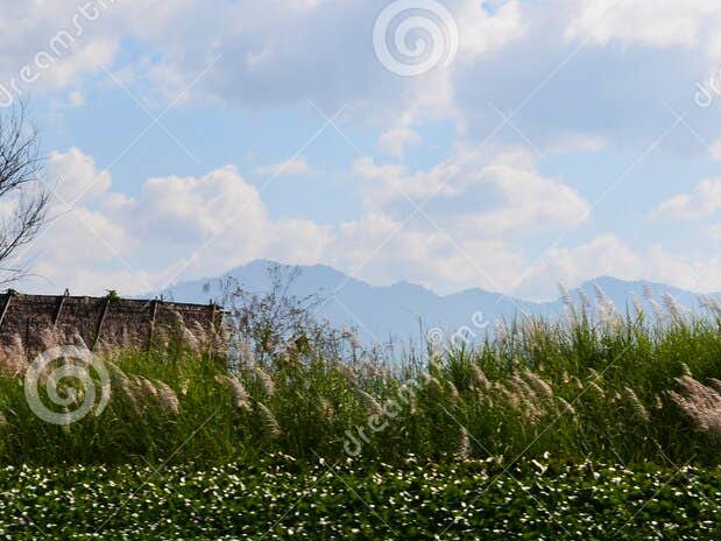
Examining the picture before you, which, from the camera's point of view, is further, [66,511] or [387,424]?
[387,424]

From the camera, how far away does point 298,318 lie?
2417cm

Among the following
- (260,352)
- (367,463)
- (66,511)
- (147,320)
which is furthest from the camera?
(147,320)

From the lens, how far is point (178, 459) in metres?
14.1

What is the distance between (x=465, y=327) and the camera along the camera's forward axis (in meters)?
15.9

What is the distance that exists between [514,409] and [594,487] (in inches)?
94.4

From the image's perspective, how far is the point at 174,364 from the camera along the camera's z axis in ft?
53.0

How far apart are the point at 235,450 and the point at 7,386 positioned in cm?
282

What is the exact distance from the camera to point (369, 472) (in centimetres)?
1322

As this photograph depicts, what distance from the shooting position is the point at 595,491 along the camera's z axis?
38.7 ft

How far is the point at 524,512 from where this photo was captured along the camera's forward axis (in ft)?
37.0

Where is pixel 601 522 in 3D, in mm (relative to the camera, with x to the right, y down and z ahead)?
(1696, 1783, 11101)

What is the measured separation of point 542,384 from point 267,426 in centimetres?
260

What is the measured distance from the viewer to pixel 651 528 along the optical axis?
435 inches

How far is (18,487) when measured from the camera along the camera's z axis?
12.1 meters

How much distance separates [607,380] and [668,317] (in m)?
1.01

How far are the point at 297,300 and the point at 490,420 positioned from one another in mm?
11621

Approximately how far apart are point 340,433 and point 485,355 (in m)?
1.94

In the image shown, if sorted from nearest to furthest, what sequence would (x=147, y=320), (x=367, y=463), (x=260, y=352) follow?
1. (x=367, y=463)
2. (x=260, y=352)
3. (x=147, y=320)

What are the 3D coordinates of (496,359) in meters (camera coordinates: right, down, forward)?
(1.35, 0.89, 15.58)

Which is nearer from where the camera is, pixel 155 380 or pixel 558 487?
pixel 558 487

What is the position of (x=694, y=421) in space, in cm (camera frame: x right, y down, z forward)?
(304, 138, 1439)

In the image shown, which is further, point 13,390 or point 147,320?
point 147,320
